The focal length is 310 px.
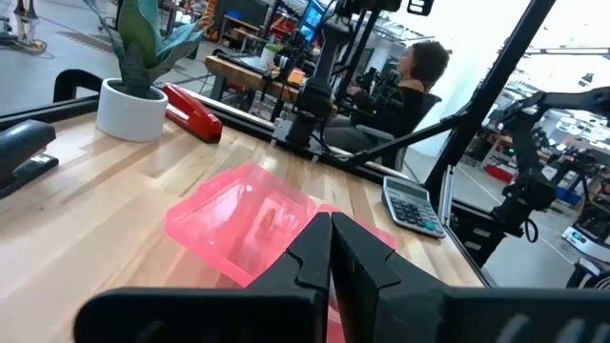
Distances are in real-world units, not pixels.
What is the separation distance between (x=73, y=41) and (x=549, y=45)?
6.302 m

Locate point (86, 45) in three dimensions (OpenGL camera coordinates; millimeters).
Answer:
(-2825, 1647, -3905)

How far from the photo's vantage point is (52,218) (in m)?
0.304

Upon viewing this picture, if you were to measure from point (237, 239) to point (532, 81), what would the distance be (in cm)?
542.7

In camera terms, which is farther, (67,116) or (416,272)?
(67,116)

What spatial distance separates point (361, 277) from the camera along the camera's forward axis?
0.224 feet

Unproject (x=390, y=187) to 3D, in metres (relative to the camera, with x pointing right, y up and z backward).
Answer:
(0.188, -0.030, -0.696)

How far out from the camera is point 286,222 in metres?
0.462

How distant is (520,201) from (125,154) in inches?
35.06

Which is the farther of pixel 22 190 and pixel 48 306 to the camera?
pixel 22 190

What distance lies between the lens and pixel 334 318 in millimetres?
314

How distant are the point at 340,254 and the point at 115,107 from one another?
51.4 cm

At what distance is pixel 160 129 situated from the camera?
0.542 metres

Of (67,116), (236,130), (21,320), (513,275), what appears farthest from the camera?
(513,275)

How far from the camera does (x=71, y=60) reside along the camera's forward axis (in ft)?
10.825

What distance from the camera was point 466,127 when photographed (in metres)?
0.720

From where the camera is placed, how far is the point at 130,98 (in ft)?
1.556

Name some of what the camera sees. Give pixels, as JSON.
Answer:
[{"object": "person", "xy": [419, 76]}]
